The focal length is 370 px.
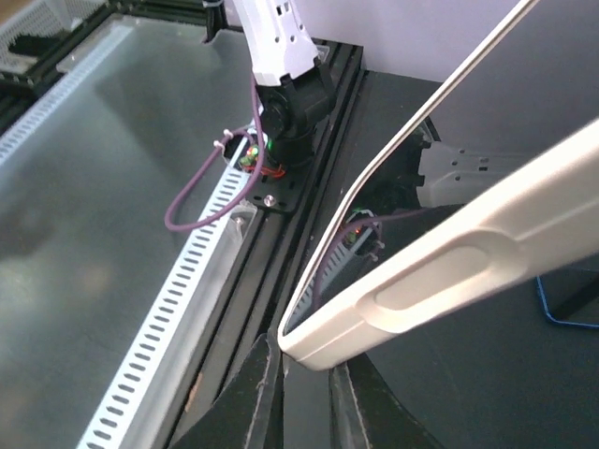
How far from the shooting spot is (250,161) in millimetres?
527

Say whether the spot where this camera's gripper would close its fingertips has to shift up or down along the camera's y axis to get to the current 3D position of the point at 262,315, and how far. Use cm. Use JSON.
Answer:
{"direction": "down", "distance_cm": 7.0}

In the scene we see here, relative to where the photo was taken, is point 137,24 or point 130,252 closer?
point 130,252

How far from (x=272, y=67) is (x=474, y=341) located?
0.368 metres

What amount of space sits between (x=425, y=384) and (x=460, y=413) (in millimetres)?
41

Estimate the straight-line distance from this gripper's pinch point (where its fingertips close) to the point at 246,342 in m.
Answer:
0.327

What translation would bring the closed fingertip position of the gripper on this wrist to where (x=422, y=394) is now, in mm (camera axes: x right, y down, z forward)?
(126, 138, 275)

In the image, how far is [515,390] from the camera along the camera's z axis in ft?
1.212

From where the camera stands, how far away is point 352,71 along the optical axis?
2.154 feet

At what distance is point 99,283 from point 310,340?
1.466ft

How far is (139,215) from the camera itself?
0.498 meters

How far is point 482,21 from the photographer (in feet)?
1.974

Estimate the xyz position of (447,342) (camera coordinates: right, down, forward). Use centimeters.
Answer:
(16.6, 12.8, 39.8)

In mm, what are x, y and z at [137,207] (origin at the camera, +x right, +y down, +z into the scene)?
(-219, -26, 505)

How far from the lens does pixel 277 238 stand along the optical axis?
18.71 inches

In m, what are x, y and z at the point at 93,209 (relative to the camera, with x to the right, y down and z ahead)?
(-0.282, -0.023, 0.506)

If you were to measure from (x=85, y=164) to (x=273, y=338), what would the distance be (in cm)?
57.3

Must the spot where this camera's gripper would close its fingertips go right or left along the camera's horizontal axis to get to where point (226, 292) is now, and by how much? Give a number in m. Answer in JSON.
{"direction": "left", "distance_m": 0.084}

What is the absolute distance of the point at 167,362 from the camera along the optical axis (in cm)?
39.3

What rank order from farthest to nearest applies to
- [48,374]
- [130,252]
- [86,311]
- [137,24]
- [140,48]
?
[137,24], [140,48], [130,252], [86,311], [48,374]

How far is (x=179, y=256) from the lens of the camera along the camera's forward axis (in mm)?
462

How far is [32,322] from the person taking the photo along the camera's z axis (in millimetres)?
420

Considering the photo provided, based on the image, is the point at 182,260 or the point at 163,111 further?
the point at 163,111

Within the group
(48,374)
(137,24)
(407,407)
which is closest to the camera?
(407,407)

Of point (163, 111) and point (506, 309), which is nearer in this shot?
point (506, 309)

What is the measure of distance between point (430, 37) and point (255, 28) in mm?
418

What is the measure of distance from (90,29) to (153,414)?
0.772 meters
